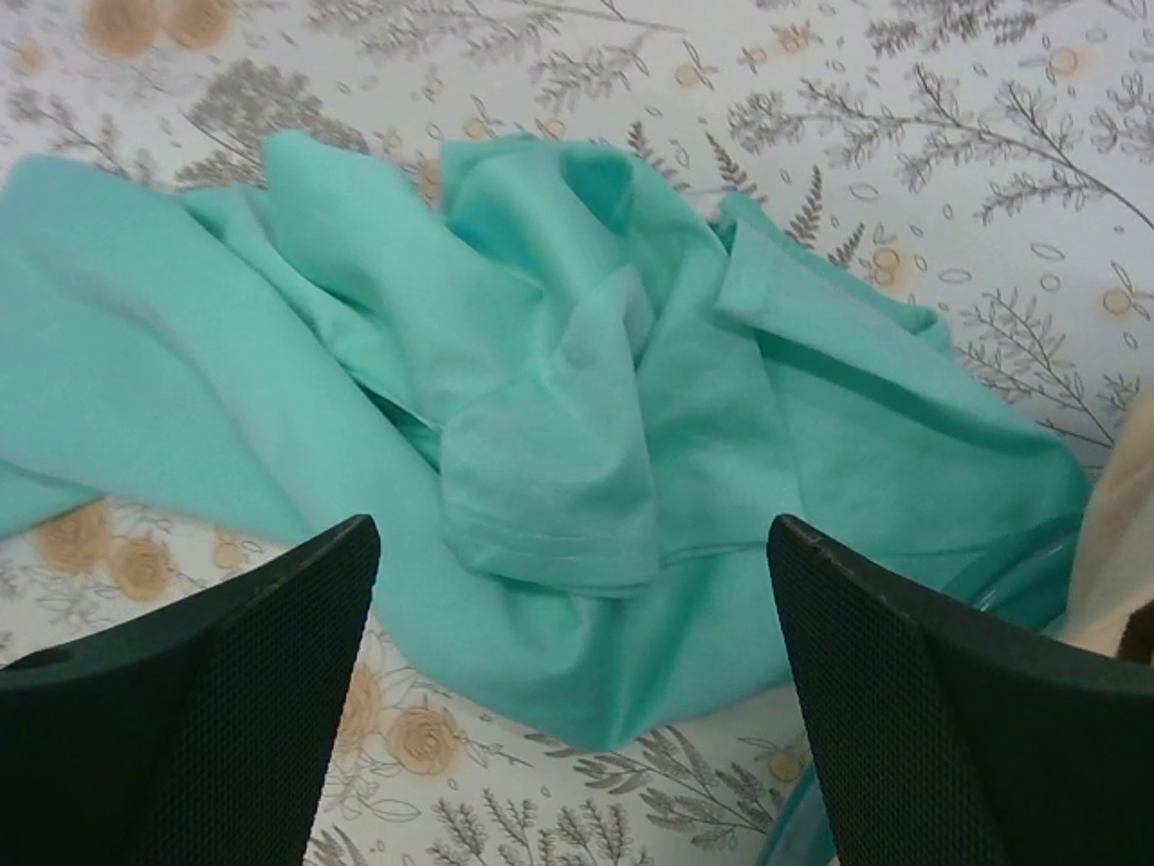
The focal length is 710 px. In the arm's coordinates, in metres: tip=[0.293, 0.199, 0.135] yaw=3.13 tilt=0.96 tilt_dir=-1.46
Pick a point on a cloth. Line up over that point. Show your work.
Cloth: at (574, 386)
Spot straight below the gripper: (615, 520)
Error right in the image ≈ -0.012 m
Error up in the image ≈ 0.041 m
Image right, in the arm's axes = (cos(yaw), sin(yaw)) = (cos(3.13), sin(3.13)) = (-1.000, 0.012)
Image up, in the arm's axes = (-sin(yaw), cos(yaw)) = (-0.012, -1.000)
Move = error right × image right + error up × image up = -0.012 × (-1.000, 0.012) + 0.041 × (-0.012, -1.000) = (0.012, -0.041) m
Target = tip + move = (0.293, 0.199) + (0.012, -0.041) = (0.305, 0.158) m
Length of the move = √(0.012² + (-0.041)²) = 0.043 m
Lined up to begin with (within 0.02 m)? 0.043 ≥ 0.02, so no
